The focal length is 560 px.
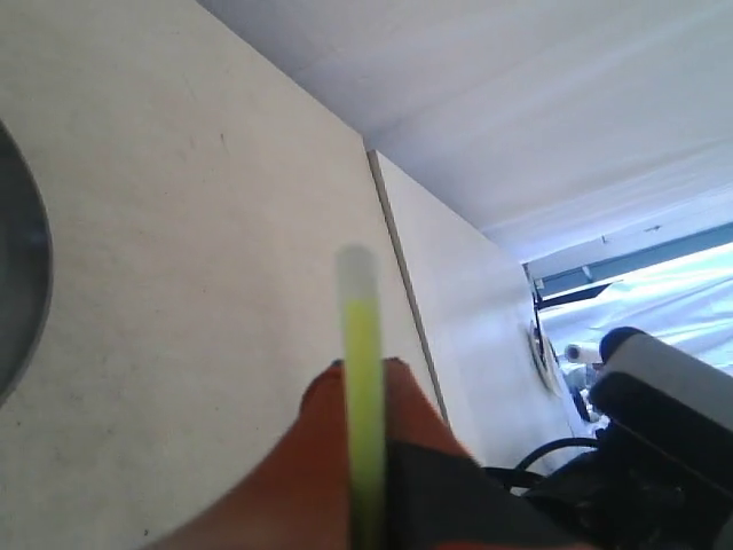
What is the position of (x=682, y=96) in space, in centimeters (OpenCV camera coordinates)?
(70.6, -33.9, 126.8)

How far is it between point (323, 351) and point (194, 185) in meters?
0.230

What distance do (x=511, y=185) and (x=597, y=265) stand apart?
2502mm

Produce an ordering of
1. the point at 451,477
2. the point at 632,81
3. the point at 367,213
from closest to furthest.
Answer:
the point at 451,477, the point at 367,213, the point at 632,81

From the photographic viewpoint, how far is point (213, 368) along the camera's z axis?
0.458m

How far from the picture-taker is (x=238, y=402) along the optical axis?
0.470m

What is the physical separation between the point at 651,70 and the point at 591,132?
7.87 inches

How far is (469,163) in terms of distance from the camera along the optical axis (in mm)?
1329

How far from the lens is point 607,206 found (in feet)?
5.719

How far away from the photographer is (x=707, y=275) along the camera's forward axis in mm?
3051

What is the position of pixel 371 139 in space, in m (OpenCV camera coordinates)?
(0.014, -0.227, 1.160)

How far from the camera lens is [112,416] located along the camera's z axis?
360 millimetres

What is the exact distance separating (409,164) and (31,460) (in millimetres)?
1056

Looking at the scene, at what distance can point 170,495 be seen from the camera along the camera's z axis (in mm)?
377

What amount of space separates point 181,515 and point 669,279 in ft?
10.632

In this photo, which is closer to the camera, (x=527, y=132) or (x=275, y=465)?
(x=275, y=465)

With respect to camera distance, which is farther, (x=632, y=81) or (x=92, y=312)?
(x=632, y=81)

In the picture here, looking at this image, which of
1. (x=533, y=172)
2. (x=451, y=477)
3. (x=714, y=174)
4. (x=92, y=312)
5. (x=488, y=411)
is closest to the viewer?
(x=451, y=477)

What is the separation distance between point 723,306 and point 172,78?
10.380ft

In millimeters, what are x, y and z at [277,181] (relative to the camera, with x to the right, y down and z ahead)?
(-105, -81, 676)

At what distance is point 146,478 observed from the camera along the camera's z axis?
365 mm

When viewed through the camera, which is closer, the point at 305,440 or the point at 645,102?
the point at 305,440

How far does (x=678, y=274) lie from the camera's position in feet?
10.162
